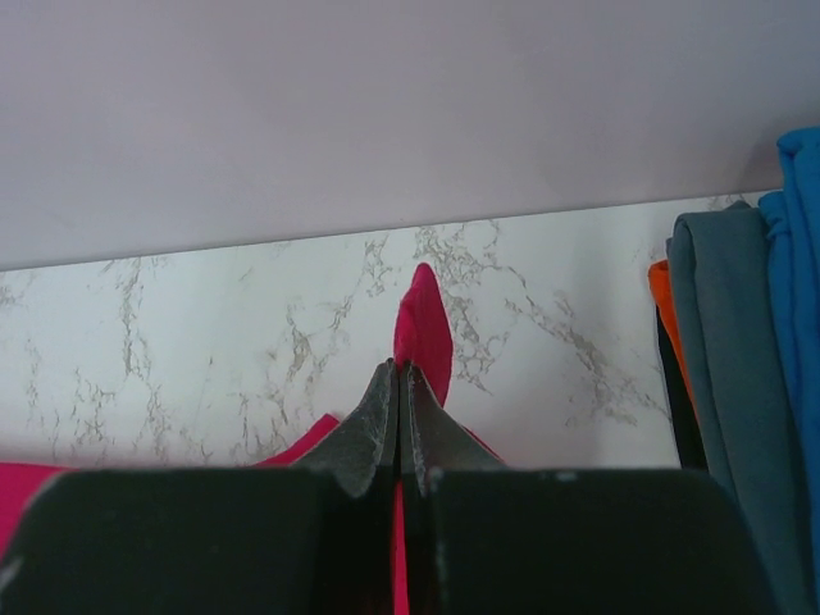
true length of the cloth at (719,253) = 141 mm
